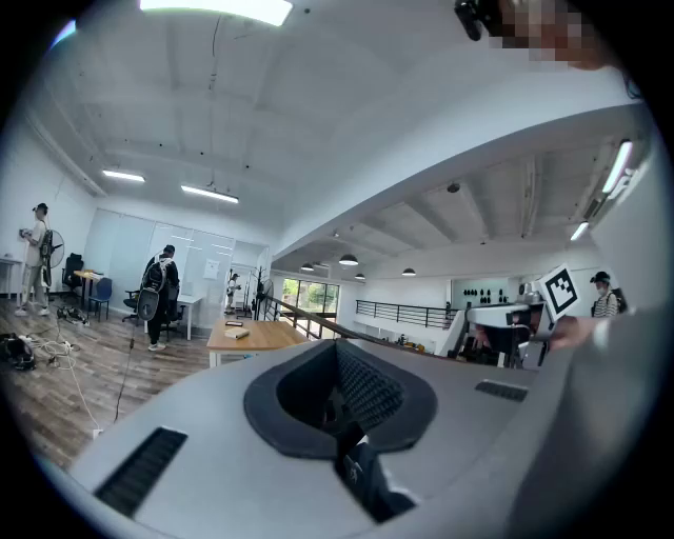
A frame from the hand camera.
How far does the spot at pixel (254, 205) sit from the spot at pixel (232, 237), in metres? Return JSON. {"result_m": 1.13}
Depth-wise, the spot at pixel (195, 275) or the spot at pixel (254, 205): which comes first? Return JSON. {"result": "spot at pixel (195, 275)"}
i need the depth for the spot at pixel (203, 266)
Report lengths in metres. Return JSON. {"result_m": 3.24}
